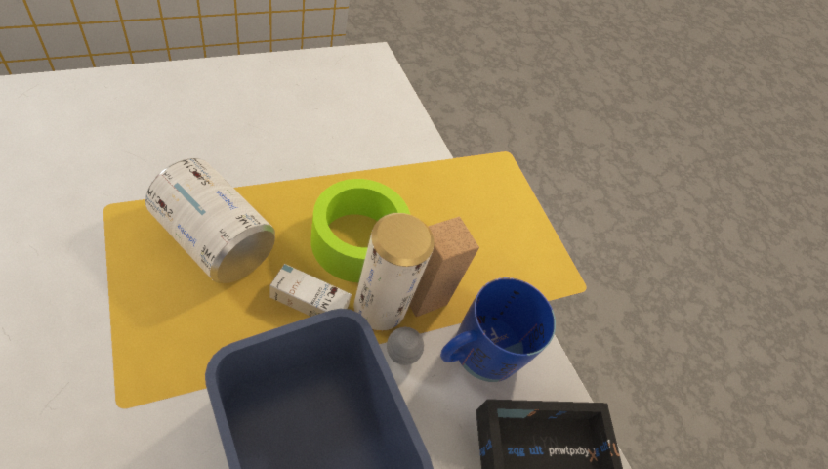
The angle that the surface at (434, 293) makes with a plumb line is 0 degrees.
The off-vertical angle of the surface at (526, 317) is 3 degrees.
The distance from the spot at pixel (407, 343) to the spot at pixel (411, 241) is 11.0 cm.
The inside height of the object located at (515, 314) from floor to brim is 7.3 cm.
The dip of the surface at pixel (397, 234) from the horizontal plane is 0 degrees.
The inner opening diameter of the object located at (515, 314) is 7.5 cm.
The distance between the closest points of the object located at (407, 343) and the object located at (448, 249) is 2.4 cm.
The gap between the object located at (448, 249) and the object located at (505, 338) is 2.3 cm.
